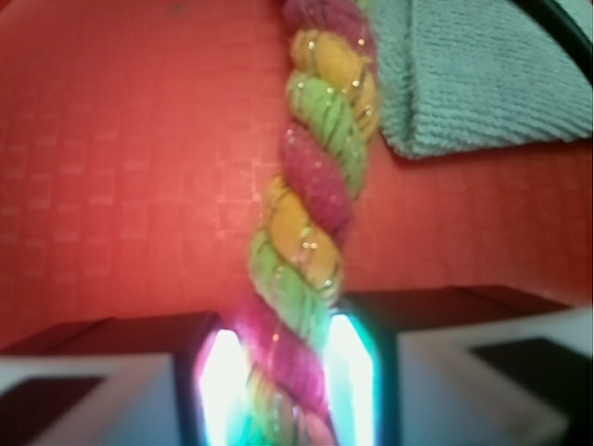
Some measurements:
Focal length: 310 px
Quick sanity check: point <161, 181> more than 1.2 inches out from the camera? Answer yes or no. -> yes
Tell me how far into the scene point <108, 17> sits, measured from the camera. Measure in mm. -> Roughly 66 millimeters.
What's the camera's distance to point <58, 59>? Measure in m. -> 0.065 meters from the camera.
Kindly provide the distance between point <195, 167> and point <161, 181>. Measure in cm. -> About 0.7 centimeters, straight-line.
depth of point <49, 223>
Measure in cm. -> 6.0 centimeters from the camera.
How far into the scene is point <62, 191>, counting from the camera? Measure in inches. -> I'd estimate 2.4 inches.
